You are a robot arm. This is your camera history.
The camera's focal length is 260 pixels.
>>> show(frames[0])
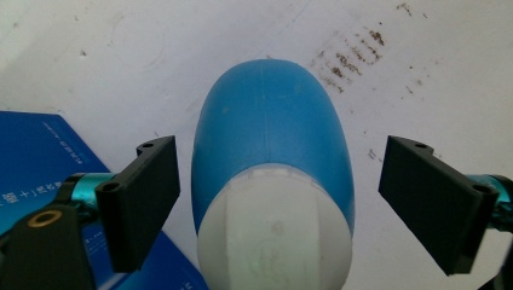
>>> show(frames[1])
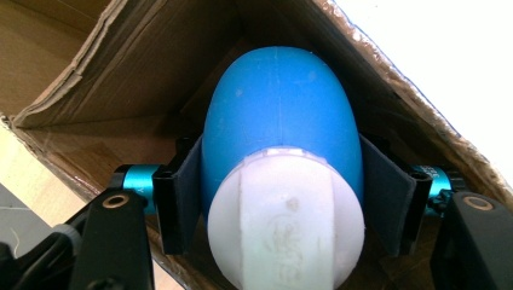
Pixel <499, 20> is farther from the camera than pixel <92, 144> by 11.0 cm.
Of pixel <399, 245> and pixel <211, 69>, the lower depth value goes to pixel <399, 245>.
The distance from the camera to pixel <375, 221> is 8.8 cm.
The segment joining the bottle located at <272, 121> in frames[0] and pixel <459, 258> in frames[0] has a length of 6.4 cm.
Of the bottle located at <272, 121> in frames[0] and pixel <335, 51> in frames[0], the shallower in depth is the bottle located at <272, 121> in frames[0].
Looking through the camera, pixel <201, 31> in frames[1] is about 14.9 cm away.
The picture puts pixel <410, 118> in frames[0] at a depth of 23.4 cm.
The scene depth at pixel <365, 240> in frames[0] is 24.6 cm.
